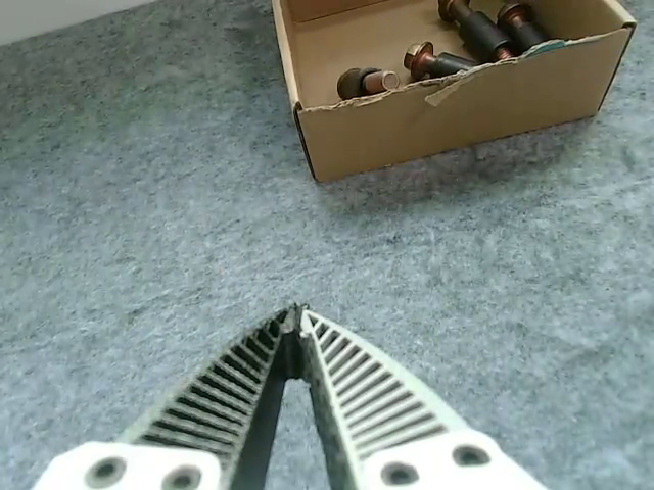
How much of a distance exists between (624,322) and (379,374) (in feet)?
0.424

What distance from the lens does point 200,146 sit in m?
0.277

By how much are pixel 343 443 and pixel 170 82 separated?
300mm

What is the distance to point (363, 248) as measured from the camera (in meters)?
0.217

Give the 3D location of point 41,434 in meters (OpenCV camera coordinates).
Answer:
(-0.122, 0.081, 0.196)

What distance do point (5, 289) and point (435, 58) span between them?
26.1 centimetres

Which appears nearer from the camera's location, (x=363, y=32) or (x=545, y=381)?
(x=545, y=381)

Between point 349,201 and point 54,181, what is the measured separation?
187mm

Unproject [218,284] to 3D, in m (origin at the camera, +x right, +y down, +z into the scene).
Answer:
(-0.053, 0.019, 0.221)

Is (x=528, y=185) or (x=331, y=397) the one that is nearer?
(x=331, y=397)

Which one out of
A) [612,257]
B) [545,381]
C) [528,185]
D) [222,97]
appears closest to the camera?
[545,381]

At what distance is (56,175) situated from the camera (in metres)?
0.287

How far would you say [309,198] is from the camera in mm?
240

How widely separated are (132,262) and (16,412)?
0.270 feet

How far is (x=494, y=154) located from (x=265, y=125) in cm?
13.2

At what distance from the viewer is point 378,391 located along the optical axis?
9.6cm

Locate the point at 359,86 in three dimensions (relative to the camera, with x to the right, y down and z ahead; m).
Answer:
(0.017, -0.088, 0.258)

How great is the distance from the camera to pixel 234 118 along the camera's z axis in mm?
286

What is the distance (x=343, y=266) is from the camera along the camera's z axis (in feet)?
0.701

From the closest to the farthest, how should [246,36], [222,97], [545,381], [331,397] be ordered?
[331,397]
[545,381]
[222,97]
[246,36]

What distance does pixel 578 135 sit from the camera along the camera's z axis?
231 mm

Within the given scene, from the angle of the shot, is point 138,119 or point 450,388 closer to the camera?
point 450,388

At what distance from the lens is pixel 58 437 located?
0.635ft
